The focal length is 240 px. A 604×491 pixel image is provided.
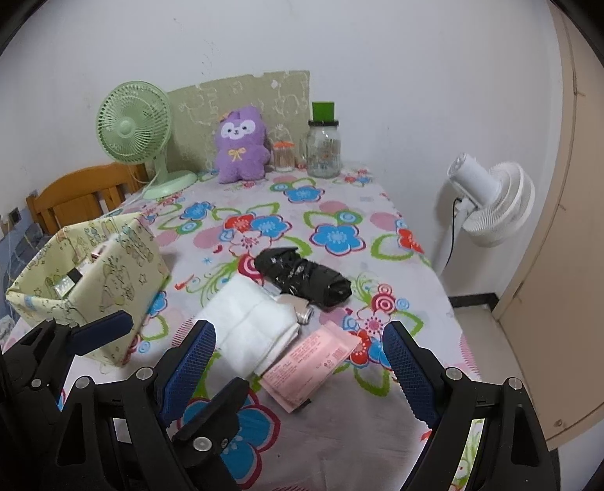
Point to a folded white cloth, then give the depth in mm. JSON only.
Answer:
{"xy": [246, 324], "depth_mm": 192}

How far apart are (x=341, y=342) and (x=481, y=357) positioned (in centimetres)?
113.3

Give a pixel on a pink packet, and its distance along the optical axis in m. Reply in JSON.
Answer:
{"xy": [312, 367], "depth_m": 0.180}

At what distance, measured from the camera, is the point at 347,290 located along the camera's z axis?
0.749ft

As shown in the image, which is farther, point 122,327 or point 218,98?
point 218,98

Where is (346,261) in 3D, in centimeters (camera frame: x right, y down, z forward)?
(5.7, 2.0, 30.7)

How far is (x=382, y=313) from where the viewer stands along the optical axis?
0.235m

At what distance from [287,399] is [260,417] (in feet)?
0.087

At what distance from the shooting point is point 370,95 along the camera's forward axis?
56.7cm

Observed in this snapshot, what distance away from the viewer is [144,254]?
23.7cm

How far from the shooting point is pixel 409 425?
135 millimetres

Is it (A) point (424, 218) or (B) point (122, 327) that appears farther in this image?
(A) point (424, 218)

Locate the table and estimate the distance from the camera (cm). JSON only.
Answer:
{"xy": [339, 441], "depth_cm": 13.2}

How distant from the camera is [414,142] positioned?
63.5 cm

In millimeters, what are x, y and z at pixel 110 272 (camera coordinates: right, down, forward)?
(-184, 23, 177)

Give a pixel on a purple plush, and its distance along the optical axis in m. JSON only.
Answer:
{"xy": [242, 148], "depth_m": 0.545}

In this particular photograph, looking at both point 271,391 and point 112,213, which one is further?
point 112,213

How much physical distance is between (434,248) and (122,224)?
96.7cm

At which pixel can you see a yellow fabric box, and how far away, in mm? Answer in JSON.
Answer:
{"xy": [105, 273], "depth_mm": 169}

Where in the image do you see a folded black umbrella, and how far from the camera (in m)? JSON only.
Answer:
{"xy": [304, 277], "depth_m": 0.247}

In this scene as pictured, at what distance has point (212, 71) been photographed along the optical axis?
52.3 cm

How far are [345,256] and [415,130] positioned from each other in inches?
21.71

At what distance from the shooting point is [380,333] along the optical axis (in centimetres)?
21.5
